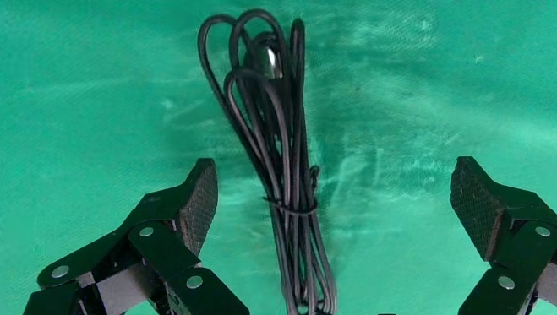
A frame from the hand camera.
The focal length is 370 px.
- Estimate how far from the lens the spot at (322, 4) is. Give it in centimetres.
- 14.8 centimetres
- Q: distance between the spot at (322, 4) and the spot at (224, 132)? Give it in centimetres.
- 6.7 centimetres
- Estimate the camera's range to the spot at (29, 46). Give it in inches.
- 5.9 inches
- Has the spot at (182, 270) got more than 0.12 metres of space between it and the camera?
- no
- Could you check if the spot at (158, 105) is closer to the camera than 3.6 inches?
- no
